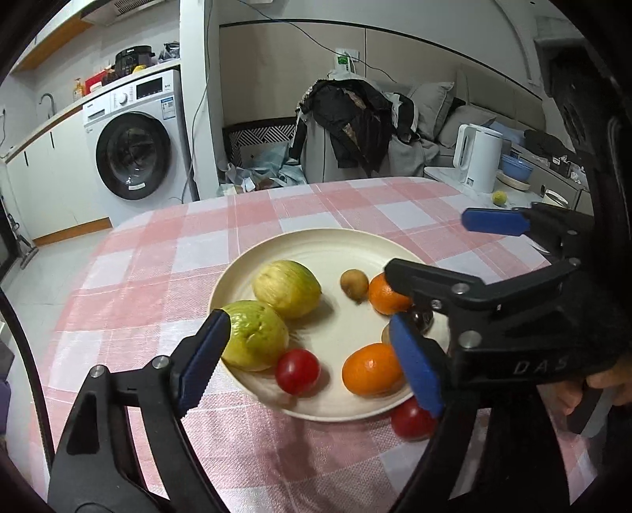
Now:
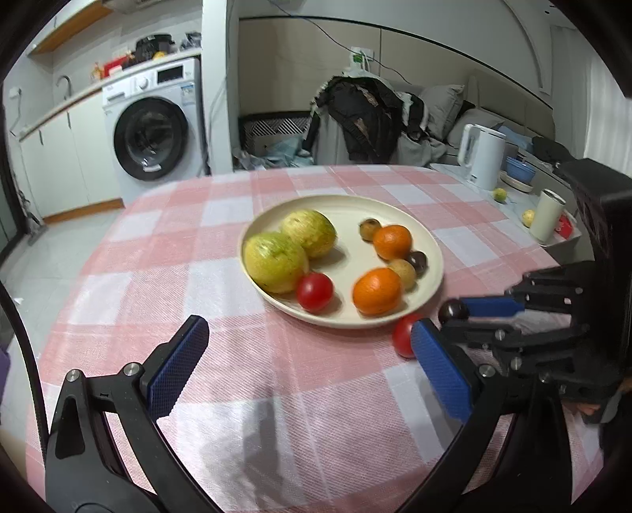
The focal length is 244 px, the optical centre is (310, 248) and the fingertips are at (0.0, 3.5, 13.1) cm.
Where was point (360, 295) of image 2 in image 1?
[350, 378]
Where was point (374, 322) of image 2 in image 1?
[368, 412]
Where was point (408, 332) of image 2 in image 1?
[409, 421]
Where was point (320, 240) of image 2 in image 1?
[300, 302]
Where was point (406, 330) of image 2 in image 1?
[406, 418]
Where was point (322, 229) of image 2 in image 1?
[301, 288]
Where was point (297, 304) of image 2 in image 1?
[278, 387]
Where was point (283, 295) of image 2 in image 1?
[262, 372]
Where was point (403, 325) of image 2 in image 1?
[404, 412]
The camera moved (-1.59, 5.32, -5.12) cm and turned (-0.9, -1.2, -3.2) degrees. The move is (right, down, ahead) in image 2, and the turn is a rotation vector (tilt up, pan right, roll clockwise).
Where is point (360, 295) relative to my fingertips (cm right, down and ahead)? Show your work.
Same point in image 1: (350, 378)
Lens distortion: too large to triangulate
Depth: about 20.7 cm
Right of the camera: about 4.4 cm
Down from the camera: about 4.2 cm
Offset = (right, down, depth) - fingertips = (4.4, 4.2, 20.7) - (0.0, 3.5, 13.1) = (4.4, 0.7, 7.6) cm
Is that point where the fingertips would close? no
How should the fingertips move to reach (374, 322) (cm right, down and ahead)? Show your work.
Same point in image 1: (368, 412)
Lens distortion: too large to triangulate
Depth: about 19.0 cm
Right of the camera: about 5.3 cm
Down from the camera: about 6.2 cm
Offset = (right, down, depth) - fingertips = (5.3, 6.2, 19.0) - (0.0, 3.5, 13.1) = (5.3, 2.7, 5.9) cm
Is that point where the fingertips would close? no
